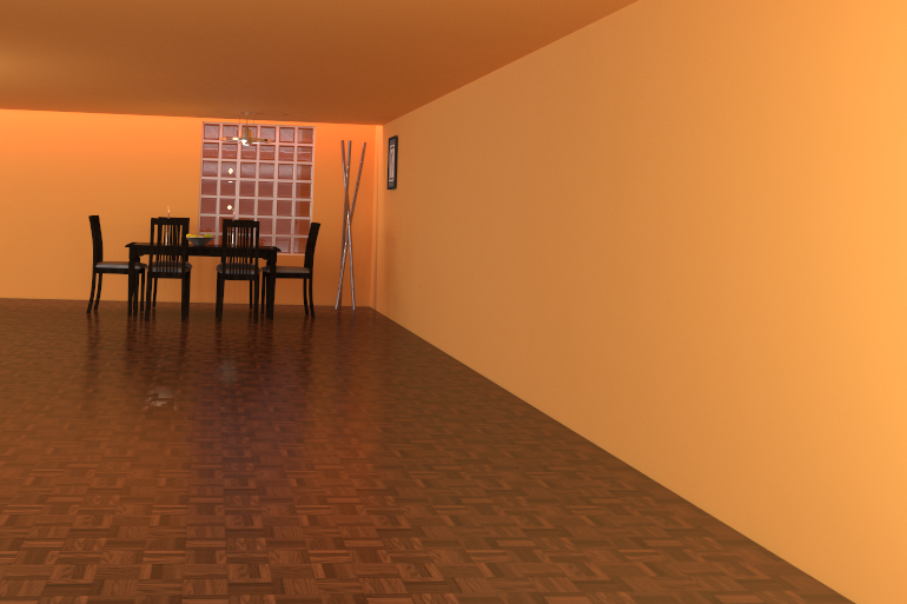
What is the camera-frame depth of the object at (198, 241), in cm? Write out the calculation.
Edges: (186, 240), (214, 240)
Real size across the view: about 23.4 cm
Apparent size = 214 - 186 = 28 px
Focal length: about 1040 px
Depth = focal length * real size / apparent size = 1040 * 23.4 / 28 = 869.1 cm
